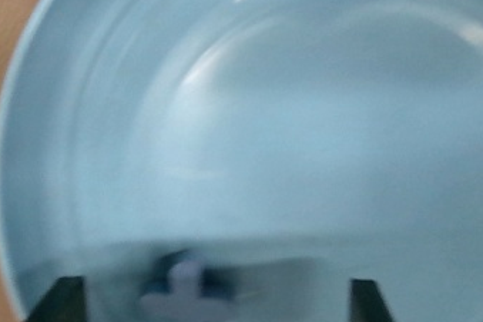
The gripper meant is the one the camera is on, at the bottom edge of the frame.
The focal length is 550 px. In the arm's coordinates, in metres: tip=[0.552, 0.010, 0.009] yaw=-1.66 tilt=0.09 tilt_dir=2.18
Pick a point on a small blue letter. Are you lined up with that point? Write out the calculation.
Small blue letter: at (190, 287)
Where the gripper would land: (218, 310)
Offset right in the image ≈ -0.009 m
Offset up in the image ≈ 0.008 m
Image right, in the arm's axes = (cos(yaw), sin(yaw)) = (cos(-1.66), sin(-1.66)) = (-0.089, -0.996)
Image up, in the arm's axes = (-sin(yaw), cos(yaw)) = (0.996, -0.089)
Move = offset right × image right + offset up × image up = -0.009 × (-0.089, -0.996) + 0.008 × (0.996, -0.089) = (0.009, 0.008) m
Goal = tip + move = (0.552, 0.010) + (0.009, 0.008) = (0.561, 0.018) m
Length of the move = √(0.009² + 0.008²) = 0.012 m
Lined up (within 0.02 m)? 0.012 < 0.02, so yes
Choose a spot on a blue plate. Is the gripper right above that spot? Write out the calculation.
Blue plate: at (362, 19)
Where the gripper would land: (218, 310)
Offset right in the image ≈ 0.043 m
Offset up in the image ≈ 0.087 m
Image right, in the arm's axes = (cos(yaw), sin(yaw)) = (cos(-1.66), sin(-1.66)) = (-0.089, -0.996)
Image up, in the arm's axes = (-sin(yaw), cos(yaw)) = (0.996, -0.089)
Move = offset right × image right + offset up × image up = 0.043 × (-0.089, -0.996) + 0.087 × (0.996, -0.089) = (0.083, -0.051) m
Goal = tip + move = (0.552, 0.010) + (0.083, -0.051) = (0.635, -0.041) m
Length of the move = √(0.083² + (-0.051)²) = 0.097 m
Lined up (within 0.02 m)? 0.097 ≥ 0.02, so no
